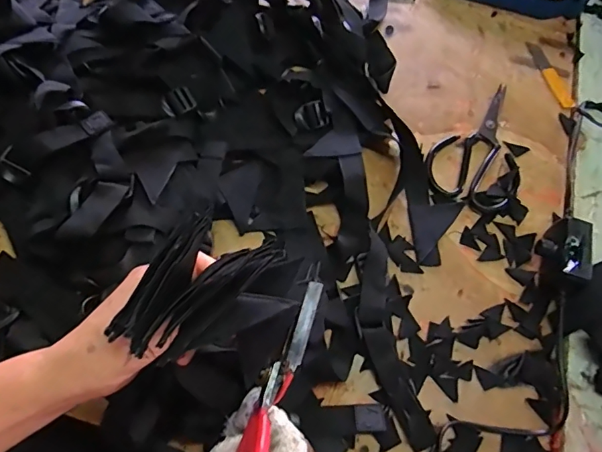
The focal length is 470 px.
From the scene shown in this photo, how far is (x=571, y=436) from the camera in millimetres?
410

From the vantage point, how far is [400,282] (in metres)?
0.475

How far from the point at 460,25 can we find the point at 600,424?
1.615 feet

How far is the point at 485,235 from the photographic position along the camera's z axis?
0.500 m

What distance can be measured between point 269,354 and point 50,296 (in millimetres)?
219

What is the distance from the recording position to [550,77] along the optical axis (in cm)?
59.5

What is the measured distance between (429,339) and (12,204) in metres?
0.425

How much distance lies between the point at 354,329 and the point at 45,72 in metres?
0.409

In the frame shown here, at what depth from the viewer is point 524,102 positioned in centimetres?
57.9

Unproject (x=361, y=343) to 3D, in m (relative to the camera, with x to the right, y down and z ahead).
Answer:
(0.057, 0.111, 0.444)

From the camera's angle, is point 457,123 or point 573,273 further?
point 457,123

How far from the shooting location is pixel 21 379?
29.3 cm

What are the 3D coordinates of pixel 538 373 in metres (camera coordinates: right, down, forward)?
(0.223, 0.139, 0.442)

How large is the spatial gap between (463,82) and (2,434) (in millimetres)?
578

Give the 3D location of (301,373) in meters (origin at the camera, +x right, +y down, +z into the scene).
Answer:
(0.000, 0.128, 0.406)

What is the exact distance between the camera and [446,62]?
1.968ft

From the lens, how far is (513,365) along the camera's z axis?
0.446m

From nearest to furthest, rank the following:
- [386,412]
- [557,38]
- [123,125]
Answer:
1. [386,412]
2. [123,125]
3. [557,38]

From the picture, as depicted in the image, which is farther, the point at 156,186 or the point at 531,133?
the point at 531,133

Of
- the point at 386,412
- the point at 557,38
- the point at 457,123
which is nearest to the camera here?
the point at 386,412

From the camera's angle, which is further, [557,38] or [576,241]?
[557,38]

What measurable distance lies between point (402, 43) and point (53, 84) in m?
0.413

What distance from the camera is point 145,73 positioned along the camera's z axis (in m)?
0.492
